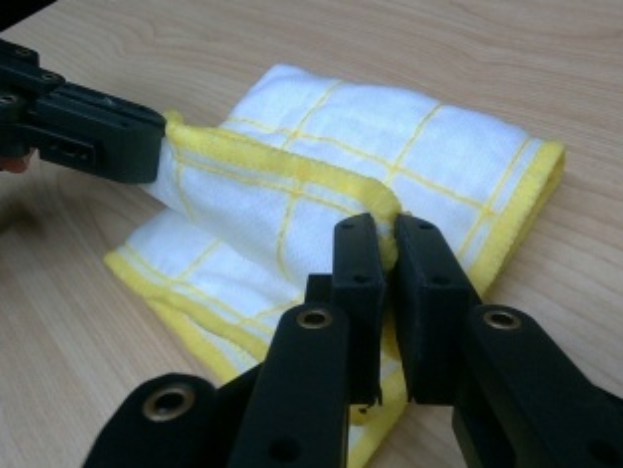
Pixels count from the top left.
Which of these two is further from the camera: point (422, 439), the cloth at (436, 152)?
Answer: The cloth at (436, 152) lies farther out.
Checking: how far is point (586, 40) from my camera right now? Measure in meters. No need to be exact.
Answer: Point (586, 40) sits about 0.20 m away.
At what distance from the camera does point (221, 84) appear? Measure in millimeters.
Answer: Roughly 264 mm.
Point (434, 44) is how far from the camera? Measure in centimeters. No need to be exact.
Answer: 23 cm from the camera.
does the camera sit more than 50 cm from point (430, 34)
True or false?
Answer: False
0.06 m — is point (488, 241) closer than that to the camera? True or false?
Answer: False
